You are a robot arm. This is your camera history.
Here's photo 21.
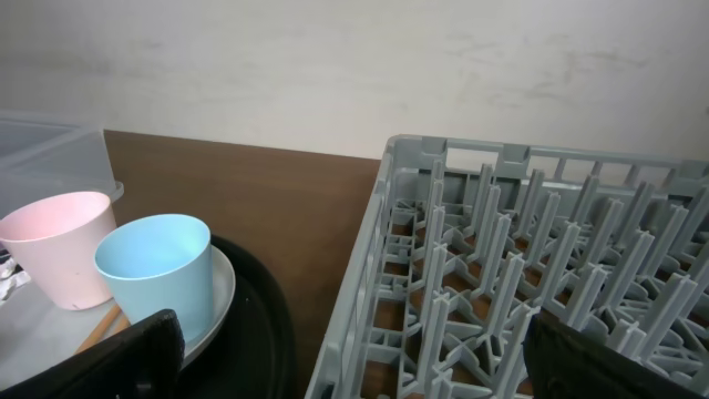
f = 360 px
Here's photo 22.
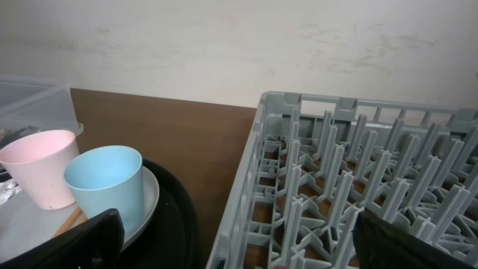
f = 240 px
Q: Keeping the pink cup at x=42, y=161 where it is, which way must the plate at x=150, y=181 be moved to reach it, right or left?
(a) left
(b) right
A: (a)
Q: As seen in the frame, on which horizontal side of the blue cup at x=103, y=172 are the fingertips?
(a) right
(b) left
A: (a)
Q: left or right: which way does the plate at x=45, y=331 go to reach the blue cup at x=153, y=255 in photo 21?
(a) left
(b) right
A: (b)
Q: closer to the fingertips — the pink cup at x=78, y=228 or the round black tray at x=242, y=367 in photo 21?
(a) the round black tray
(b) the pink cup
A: (a)
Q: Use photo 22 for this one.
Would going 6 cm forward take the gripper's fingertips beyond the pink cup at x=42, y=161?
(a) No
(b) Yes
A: (a)
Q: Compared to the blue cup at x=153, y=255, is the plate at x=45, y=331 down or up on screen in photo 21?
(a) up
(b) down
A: (b)
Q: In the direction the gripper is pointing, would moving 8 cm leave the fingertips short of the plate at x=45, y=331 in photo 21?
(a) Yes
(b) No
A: (a)
